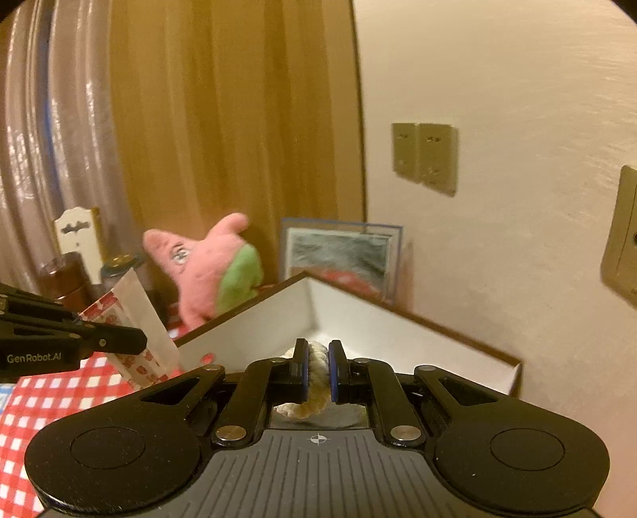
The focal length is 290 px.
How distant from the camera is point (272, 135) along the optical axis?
0.52 metres

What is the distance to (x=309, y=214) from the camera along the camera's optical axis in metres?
0.62

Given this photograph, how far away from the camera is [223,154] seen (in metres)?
0.52

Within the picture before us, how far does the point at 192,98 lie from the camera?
450 millimetres

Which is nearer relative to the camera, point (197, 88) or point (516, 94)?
point (516, 94)

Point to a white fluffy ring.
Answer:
(315,367)

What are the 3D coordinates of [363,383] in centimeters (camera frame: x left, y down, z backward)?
(-1.4, 3.3, -8.7)

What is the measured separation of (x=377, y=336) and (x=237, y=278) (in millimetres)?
262

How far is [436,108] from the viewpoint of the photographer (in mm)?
317

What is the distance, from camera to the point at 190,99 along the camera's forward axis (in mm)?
451

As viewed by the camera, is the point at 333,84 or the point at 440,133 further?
the point at 333,84

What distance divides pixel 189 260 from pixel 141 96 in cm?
34.2

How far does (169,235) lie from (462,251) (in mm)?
513

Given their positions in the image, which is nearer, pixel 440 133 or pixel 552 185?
pixel 552 185

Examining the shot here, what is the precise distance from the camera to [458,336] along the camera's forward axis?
302mm

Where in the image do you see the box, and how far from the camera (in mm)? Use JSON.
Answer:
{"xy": [358, 315], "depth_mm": 414}

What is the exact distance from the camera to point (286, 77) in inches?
18.65

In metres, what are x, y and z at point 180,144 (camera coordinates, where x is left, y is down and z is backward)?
(0.263, -0.253, -0.487)

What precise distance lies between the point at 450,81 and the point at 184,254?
0.52m

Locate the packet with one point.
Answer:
[131,315]
